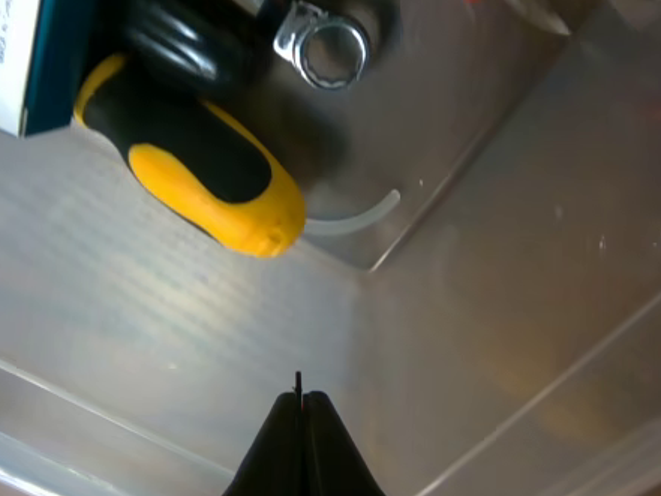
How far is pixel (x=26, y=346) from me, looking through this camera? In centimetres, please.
approx. 19.7 cm
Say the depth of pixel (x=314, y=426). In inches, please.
approx. 3.0 in
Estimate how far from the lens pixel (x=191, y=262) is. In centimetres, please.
approx. 17.2 cm
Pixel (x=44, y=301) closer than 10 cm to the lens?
no
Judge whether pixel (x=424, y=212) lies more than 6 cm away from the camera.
yes
